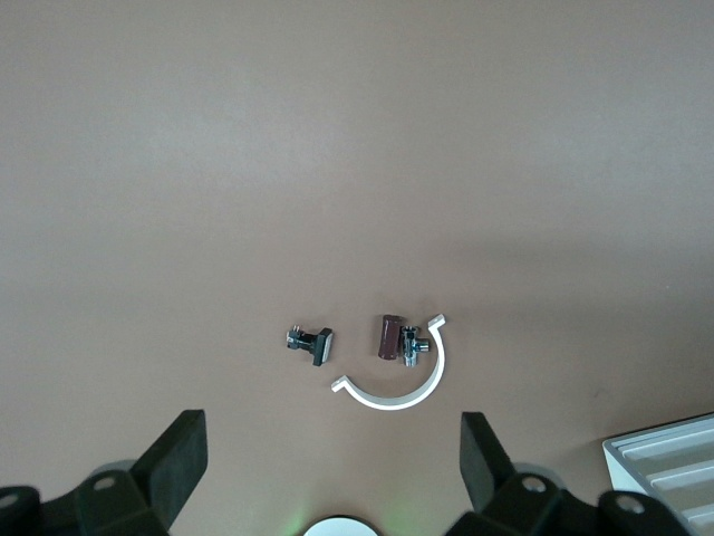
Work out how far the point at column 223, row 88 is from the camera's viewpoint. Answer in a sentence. Along the camera's viewing axis, the point at column 223, row 88 is 59.1 cm out.
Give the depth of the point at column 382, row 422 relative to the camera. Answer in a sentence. The point at column 382, row 422 lies at roughly 67.9 cm from the camera.
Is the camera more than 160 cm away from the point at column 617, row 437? no
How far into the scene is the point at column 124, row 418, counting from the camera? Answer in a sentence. Relative to the camera, the point at column 124, row 418 sits at a depth of 69.7 cm.
